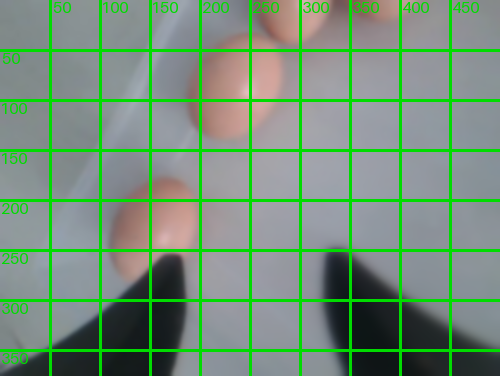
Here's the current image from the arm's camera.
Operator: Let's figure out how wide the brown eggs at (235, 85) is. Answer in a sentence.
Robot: A grasp on the brown eggs at (235, 85) requires a jaw opening of about 4.7 cm.
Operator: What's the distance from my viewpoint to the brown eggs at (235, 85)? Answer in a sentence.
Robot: By my estimate, the brown eggs at (235, 85) are 18.4 cm from the camera.
